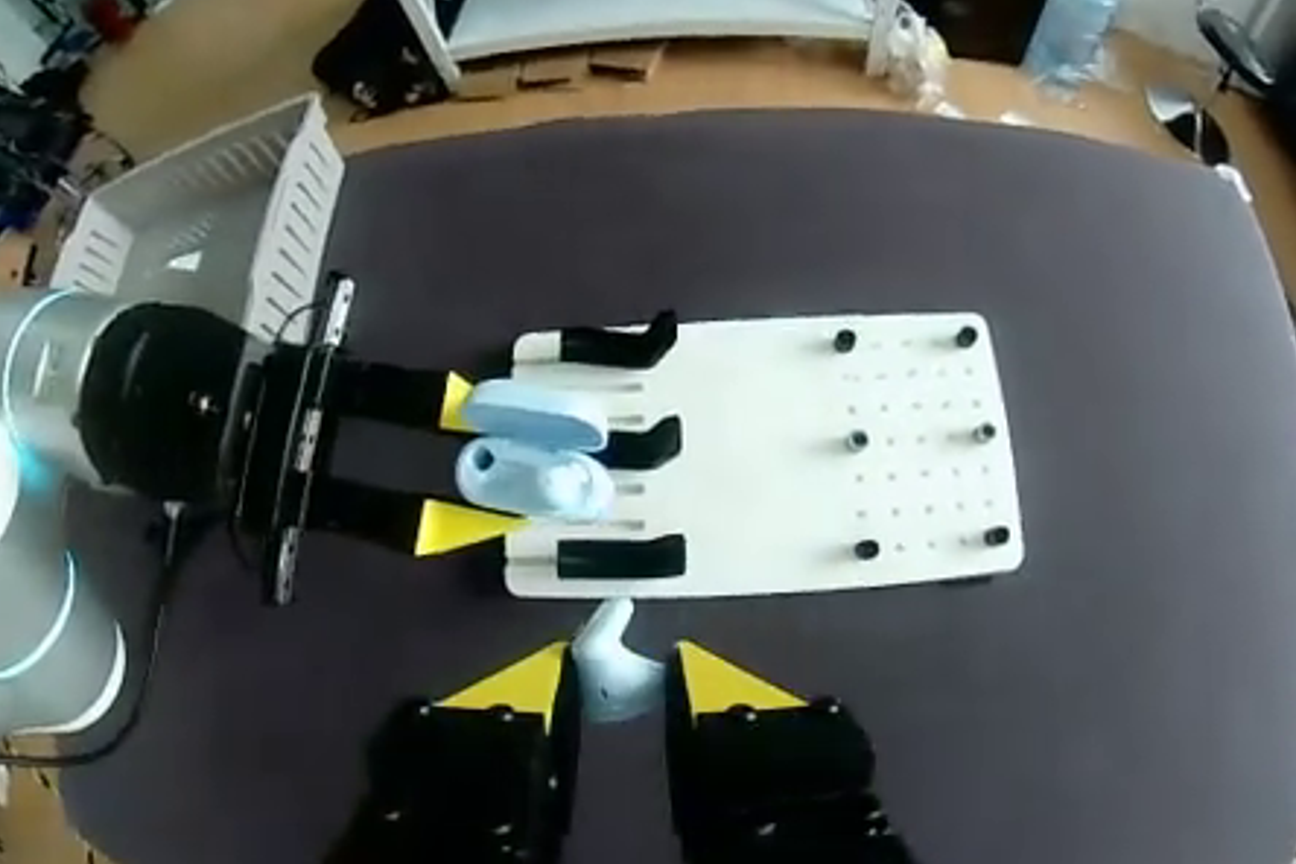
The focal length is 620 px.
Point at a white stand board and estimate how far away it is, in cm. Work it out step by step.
Pixel: (824, 450)
Opposite edges: (750, 323), (766, 594)
Size in the image = sqrt((766 - 750)**2 + (594 - 323)**2) = 271 px
Real size ~ 15.6 cm
Depth = focal length * real size / size in the image = 620 * 15.6 / 271 = 35.7 cm
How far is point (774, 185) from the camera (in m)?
0.40
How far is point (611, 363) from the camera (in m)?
0.35
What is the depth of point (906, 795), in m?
0.28
